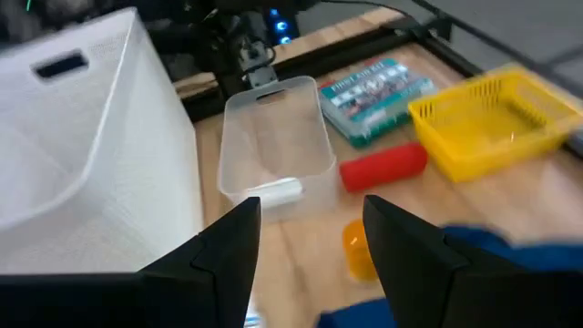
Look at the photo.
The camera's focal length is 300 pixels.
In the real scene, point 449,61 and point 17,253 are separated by 59.5 cm, point to point.
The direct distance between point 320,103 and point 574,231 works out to 33.2 cm.
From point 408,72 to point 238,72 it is 28.9 cm.
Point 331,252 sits 34.1 cm from the camera.
